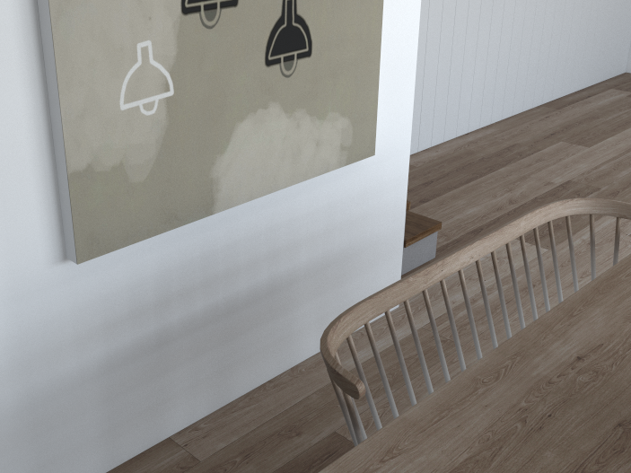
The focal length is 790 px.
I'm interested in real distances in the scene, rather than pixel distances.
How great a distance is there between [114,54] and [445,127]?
3969 mm

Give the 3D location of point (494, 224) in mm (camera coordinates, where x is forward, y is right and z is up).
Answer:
(4436, 960, 65)

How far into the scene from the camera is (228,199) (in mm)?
2503

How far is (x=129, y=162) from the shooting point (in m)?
2.17

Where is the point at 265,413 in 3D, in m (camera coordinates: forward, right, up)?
(2.86, -0.18, -0.64)

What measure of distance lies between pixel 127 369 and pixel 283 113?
960mm

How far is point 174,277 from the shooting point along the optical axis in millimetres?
2509

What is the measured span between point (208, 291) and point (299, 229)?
447 mm

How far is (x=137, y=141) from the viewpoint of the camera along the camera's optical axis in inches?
85.2

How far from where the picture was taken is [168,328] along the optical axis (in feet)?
8.39

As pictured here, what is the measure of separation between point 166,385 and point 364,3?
145 cm

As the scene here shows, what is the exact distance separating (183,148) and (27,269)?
567 millimetres

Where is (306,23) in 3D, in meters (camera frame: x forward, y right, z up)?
(2.53, -0.03, 0.68)

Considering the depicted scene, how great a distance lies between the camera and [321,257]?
306 cm

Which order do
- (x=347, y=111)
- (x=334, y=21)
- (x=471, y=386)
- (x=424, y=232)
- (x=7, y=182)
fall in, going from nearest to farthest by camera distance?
1. (x=471, y=386)
2. (x=7, y=182)
3. (x=334, y=21)
4. (x=347, y=111)
5. (x=424, y=232)

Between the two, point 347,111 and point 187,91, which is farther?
point 347,111

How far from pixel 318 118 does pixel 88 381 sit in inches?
45.0

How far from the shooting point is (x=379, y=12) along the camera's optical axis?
9.12 feet

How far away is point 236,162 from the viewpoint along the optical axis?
2.48 m

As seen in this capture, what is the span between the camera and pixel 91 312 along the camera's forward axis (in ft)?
7.54

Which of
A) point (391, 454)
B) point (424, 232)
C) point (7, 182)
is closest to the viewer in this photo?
point (391, 454)

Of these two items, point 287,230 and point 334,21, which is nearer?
point 334,21

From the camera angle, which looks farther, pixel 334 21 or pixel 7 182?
pixel 334 21
